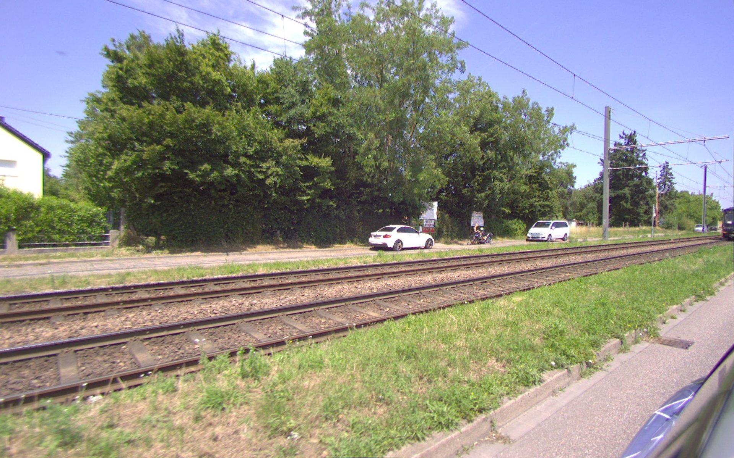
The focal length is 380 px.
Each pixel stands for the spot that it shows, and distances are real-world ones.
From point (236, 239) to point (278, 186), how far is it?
4.21 metres

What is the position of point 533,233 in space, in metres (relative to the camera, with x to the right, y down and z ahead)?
(15.45, 0.74, 34.17)

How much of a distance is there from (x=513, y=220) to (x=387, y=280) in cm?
3097

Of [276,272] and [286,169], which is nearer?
[276,272]

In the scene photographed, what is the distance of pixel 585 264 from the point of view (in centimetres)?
1464

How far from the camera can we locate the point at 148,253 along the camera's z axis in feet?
51.8

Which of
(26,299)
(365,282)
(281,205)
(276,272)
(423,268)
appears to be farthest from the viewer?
(281,205)

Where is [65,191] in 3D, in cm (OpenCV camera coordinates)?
(-2902, -311, 3708)

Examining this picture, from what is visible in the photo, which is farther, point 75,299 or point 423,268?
point 423,268

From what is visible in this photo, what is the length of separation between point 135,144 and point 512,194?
28337 mm

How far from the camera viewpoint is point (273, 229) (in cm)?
2157

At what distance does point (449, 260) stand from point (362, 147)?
847cm

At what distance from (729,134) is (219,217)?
1304 inches

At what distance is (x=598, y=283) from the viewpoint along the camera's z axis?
8.07m

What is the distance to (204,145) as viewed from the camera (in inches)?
639

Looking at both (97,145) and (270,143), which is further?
(270,143)

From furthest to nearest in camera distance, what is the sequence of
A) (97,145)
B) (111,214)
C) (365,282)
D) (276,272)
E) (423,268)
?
(111,214) > (97,145) > (423,268) > (276,272) > (365,282)

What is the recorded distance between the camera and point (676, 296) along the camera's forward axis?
6944 millimetres

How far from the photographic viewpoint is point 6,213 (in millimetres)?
13694

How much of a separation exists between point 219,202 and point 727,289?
1840 cm

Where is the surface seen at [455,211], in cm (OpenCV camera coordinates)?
(756, -104, 3077)

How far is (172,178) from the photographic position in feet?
52.6

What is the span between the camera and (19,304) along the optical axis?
6890mm
